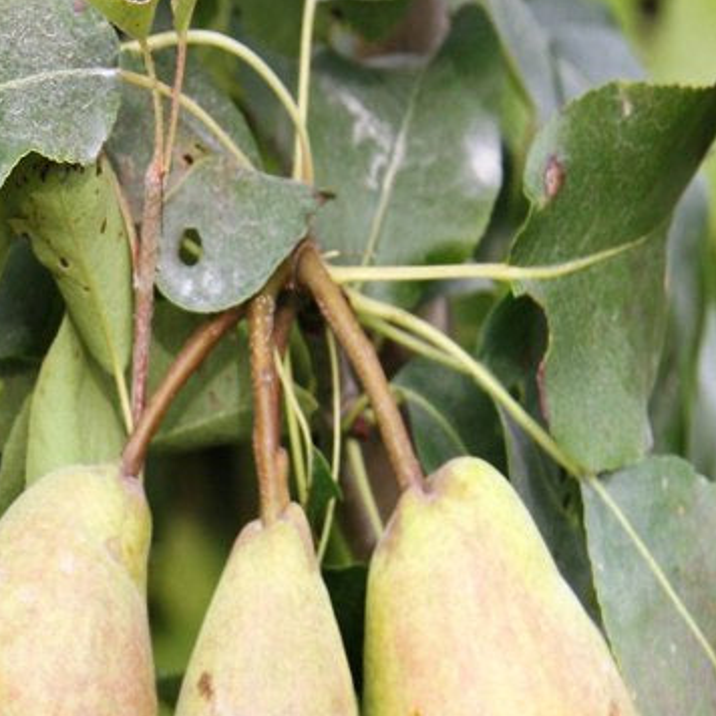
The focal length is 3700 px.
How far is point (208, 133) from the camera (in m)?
0.75
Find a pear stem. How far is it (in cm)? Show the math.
Location: (361, 365)
Endpoints: (304, 244), (421, 489)
Span in pixels = √((421 − 304)² + (489 − 244)²) = 272 px
Real span ≈ 5.3 cm
Distance from the camera = focal length × real span / span in pixels = 3700 × 5.3 / 272 = 72.1 cm
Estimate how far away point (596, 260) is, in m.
0.77
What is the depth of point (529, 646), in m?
0.69
